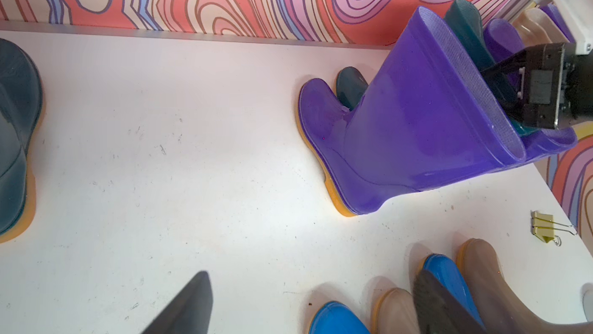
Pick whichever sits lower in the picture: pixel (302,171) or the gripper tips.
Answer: The gripper tips.
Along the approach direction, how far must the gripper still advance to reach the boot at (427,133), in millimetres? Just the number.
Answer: 194
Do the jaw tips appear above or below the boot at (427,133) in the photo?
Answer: Below.
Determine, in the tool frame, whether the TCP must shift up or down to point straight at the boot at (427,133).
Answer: down
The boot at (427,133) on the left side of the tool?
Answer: No.
